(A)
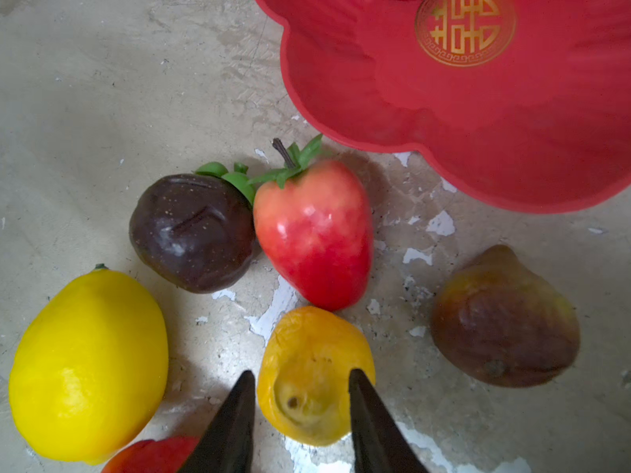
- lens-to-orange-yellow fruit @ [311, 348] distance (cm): 11.1
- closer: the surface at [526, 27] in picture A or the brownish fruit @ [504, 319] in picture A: brownish fruit @ [504, 319] in picture A
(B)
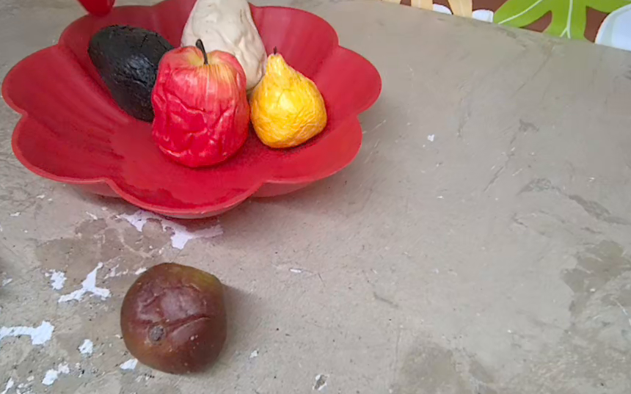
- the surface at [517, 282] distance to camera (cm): 30.9
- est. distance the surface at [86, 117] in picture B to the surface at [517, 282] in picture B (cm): 31.9
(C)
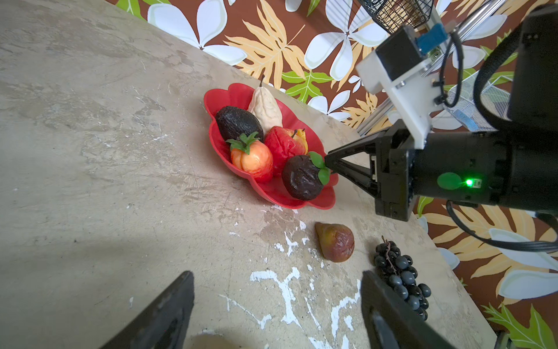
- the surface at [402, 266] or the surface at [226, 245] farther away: surface at [402, 266]
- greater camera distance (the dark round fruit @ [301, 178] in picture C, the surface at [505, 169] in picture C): dark round fruit @ [301, 178] in picture C
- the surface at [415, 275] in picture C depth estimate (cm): 31.2
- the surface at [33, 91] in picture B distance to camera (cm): 34.0
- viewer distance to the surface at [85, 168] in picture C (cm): 18.5
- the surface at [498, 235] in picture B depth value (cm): 33.7
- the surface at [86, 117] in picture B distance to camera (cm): 36.9
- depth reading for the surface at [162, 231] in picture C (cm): 19.1
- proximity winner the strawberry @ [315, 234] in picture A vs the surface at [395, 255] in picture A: strawberry @ [315, 234] in picture A
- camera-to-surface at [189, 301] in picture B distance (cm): 22.4
